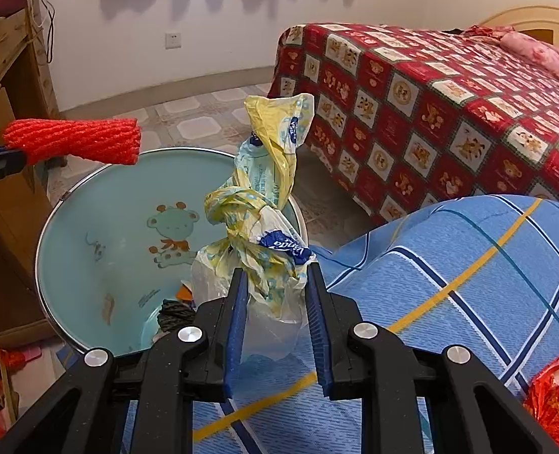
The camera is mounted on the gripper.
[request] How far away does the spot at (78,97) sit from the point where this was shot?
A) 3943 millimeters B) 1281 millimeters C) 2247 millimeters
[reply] B) 1281 millimeters
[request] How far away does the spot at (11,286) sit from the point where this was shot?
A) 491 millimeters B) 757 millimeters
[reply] A) 491 millimeters
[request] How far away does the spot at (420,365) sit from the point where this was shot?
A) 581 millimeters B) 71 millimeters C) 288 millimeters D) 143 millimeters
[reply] B) 71 millimeters
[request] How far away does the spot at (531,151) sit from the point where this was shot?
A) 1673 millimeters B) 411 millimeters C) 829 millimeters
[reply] B) 411 millimeters
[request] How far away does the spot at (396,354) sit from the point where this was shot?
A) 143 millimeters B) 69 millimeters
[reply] B) 69 millimeters
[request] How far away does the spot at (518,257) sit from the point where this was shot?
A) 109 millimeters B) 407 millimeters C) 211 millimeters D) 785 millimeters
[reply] C) 211 millimeters
